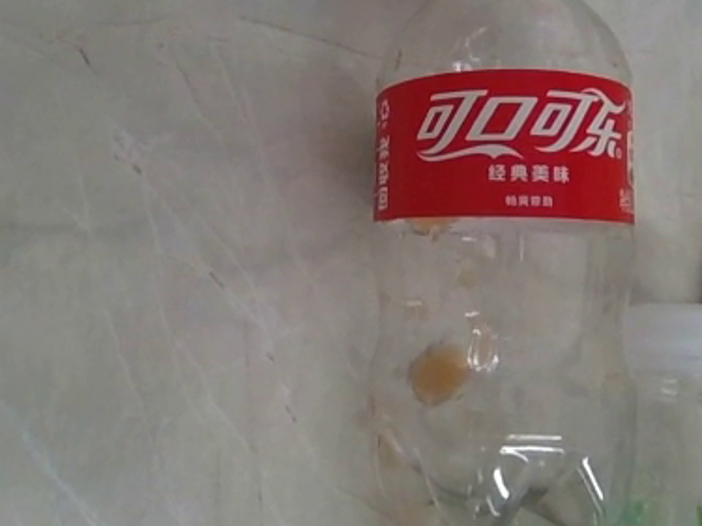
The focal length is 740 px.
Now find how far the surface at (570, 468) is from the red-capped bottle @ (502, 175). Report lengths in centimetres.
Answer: 6.3 cm
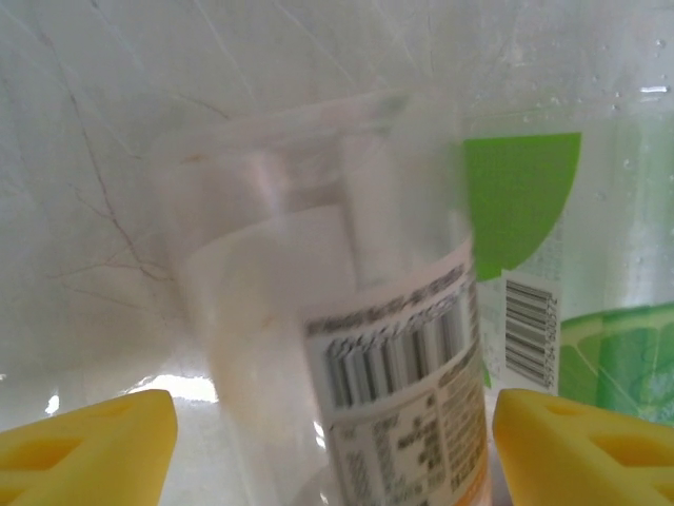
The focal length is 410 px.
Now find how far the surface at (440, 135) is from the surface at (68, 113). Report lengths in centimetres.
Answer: 9.4 cm
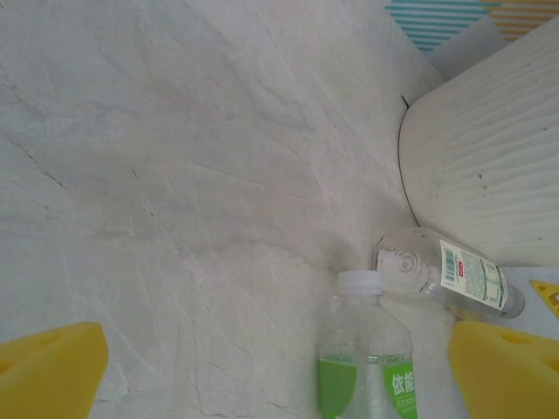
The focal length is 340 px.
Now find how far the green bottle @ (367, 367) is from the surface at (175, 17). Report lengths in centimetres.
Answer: 28.4 cm
